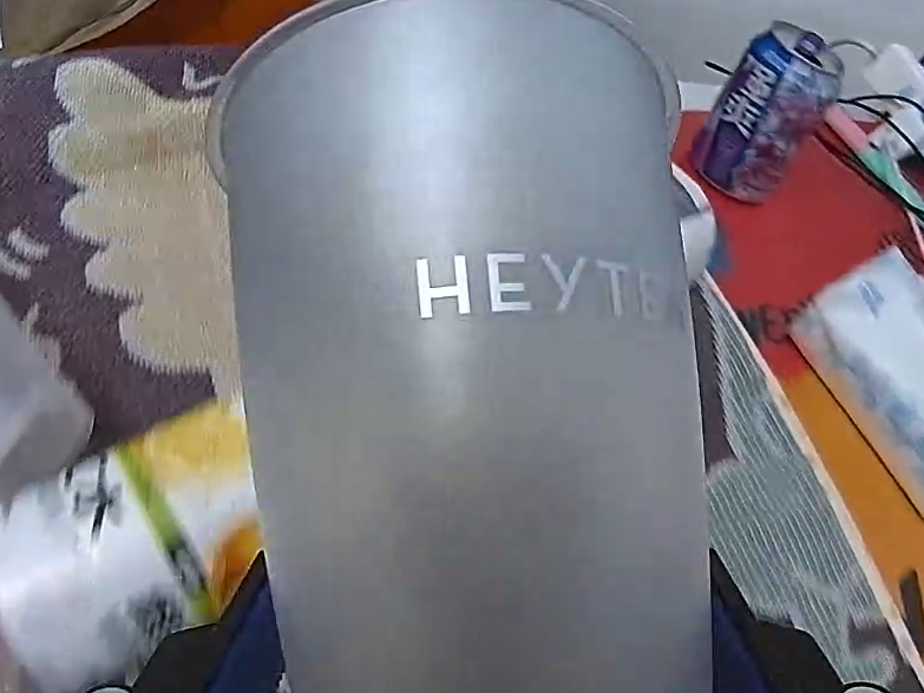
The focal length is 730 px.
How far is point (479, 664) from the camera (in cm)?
8.3
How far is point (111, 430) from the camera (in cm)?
25.8
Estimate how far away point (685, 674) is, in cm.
9.2
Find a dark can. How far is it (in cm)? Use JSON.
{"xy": [788, 77], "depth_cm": 37.0}
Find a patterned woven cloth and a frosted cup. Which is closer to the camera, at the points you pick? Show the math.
Patterned woven cloth: pixel (67, 174), depth: about 30.5 cm
Frosted cup: pixel (460, 269), depth: about 8.6 cm
Depths: 8.6 < 30.5
Closer: frosted cup
